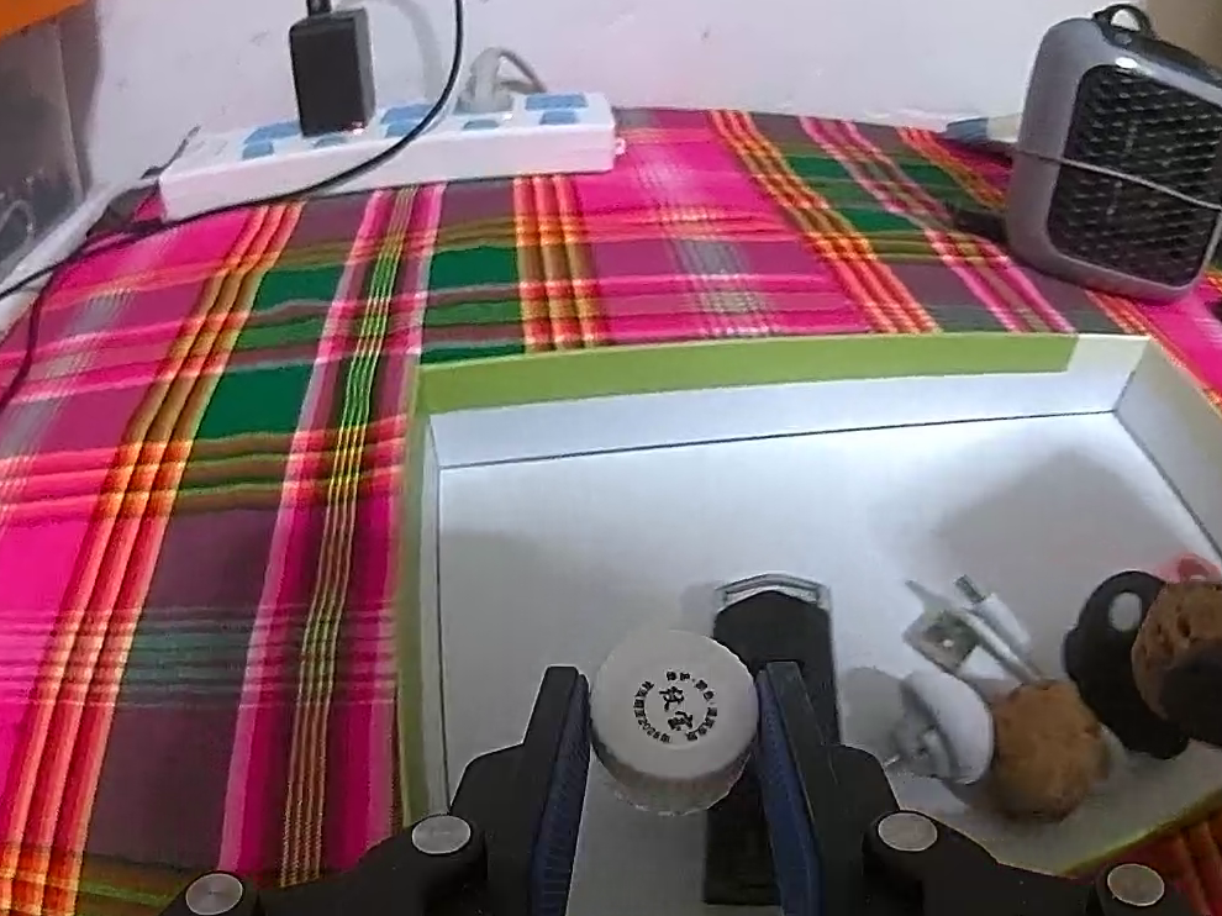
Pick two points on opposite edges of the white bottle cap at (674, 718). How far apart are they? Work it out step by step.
Actual size ≈ 3.0 cm
Endpoints: (674, 628), (674, 814)
Apparent size = 814 − 628 = 186 px
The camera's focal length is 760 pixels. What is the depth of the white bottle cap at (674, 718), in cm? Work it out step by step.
Depth = focal length × actual size ÷ apparent size = 760 × 3.0 ÷ 186 = 12.3 cm
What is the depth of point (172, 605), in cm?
16.8
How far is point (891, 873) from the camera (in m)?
0.072
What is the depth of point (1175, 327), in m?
0.321
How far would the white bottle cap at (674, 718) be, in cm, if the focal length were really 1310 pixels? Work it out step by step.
Depth = focal length × actual size ÷ apparent size = 1310 × 3.0 ÷ 186 = 21.1 cm
